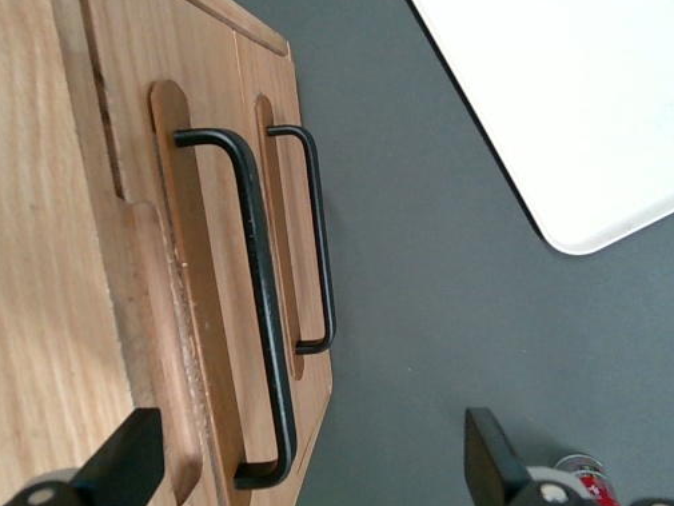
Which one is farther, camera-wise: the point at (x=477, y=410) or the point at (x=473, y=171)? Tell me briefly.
the point at (x=473, y=171)

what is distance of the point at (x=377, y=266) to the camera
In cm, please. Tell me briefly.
Around 50.5 centimeters.

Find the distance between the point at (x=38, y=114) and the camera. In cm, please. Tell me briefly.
15.8 centimeters.

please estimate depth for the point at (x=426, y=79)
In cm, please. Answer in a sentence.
Its depth is about 45.5 centimeters.

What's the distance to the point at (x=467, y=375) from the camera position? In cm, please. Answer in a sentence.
It's 51.7 centimeters away.

